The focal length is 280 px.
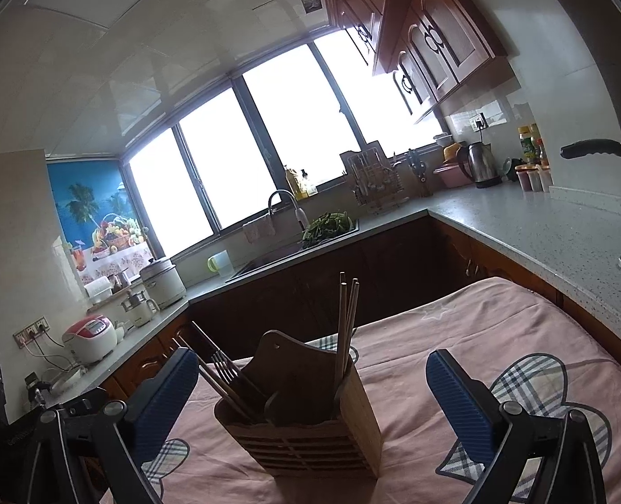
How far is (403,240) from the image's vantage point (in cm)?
124.2

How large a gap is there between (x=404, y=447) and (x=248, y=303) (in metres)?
1.292

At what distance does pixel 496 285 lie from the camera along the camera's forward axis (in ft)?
1.471

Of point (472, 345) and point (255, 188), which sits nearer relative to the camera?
point (472, 345)

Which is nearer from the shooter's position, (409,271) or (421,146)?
(409,271)

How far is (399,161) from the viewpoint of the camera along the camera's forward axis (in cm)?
149.7

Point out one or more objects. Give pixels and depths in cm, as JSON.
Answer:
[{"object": "fork", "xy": [222, 363], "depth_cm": 28.5}]

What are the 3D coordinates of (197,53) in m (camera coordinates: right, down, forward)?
(-0.748, -1.354, 1.370)

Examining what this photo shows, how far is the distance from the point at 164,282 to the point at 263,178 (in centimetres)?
106.8

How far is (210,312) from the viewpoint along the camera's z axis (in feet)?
4.964

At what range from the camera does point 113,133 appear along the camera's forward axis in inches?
68.50

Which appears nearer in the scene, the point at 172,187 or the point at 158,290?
the point at 158,290

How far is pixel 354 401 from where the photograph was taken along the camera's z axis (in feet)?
0.732

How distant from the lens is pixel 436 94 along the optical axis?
3.429ft

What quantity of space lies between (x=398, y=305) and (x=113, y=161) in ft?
8.794

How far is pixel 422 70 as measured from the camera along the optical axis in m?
1.030

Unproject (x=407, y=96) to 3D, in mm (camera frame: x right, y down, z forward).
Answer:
(610, -1002, 1471)

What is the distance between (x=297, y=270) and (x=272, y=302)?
233mm
